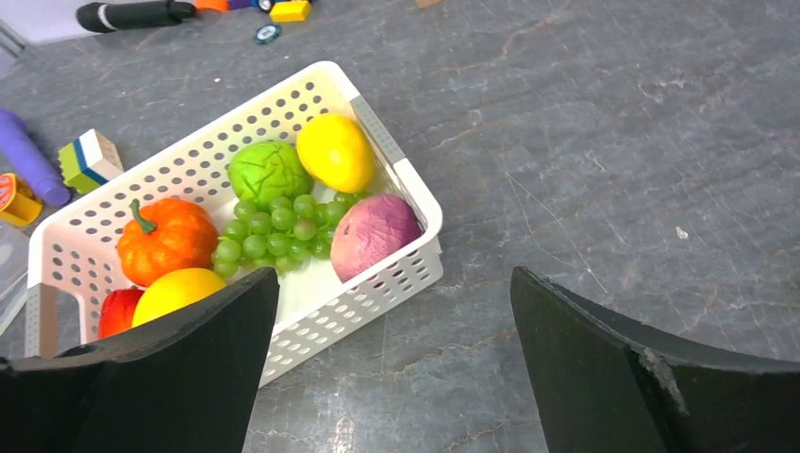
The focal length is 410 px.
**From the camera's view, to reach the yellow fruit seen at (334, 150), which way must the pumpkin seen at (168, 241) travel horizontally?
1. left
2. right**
2.

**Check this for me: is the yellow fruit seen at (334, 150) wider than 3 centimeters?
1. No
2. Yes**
2.

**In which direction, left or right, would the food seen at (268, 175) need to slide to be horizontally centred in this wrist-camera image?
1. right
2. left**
1.

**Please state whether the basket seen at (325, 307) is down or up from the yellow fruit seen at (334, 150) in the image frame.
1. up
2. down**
2.

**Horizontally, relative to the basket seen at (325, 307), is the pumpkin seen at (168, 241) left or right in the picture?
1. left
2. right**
1.

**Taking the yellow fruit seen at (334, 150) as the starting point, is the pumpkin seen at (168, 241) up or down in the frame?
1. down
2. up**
1.

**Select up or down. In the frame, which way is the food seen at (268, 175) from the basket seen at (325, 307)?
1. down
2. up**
2.

